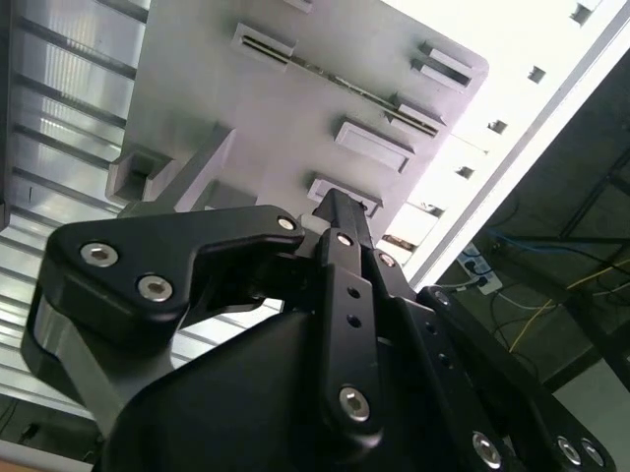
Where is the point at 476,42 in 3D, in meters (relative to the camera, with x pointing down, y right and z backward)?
(-0.126, 0.108, -0.255)

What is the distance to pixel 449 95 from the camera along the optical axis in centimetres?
26.6

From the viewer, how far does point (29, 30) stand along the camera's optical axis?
261 millimetres

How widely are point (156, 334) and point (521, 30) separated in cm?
28.5

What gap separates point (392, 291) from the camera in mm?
113

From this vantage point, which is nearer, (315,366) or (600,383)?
(315,366)

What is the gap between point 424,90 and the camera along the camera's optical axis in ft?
0.87

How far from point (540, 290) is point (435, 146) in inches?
50.81

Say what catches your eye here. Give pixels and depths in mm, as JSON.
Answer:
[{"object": "ram", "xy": [340, 87], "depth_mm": 266}]

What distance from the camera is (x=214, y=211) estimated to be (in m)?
0.10

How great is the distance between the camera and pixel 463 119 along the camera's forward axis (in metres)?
0.28

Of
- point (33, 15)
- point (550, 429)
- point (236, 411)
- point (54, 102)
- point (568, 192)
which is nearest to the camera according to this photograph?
point (236, 411)

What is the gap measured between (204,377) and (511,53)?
28.3 centimetres

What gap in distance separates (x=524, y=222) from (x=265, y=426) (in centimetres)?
136.5

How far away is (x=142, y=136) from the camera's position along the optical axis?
292 mm

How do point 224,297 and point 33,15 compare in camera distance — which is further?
point 33,15

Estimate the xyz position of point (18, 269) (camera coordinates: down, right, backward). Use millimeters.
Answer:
(36, -286, -374)

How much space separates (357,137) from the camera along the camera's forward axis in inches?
10.78
